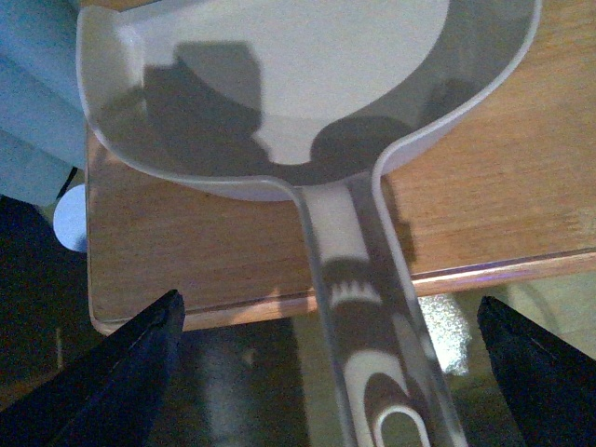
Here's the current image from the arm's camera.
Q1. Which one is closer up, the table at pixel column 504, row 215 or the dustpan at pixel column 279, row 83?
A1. the table

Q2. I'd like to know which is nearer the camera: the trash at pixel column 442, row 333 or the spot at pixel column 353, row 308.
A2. the spot at pixel column 353, row 308

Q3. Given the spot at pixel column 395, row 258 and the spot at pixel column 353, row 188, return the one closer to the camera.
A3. the spot at pixel column 395, row 258

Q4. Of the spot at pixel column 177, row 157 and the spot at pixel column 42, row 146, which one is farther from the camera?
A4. the spot at pixel column 42, row 146

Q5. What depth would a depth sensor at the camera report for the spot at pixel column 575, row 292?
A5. 63.1cm

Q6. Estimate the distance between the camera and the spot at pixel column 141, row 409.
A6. 7.9cm

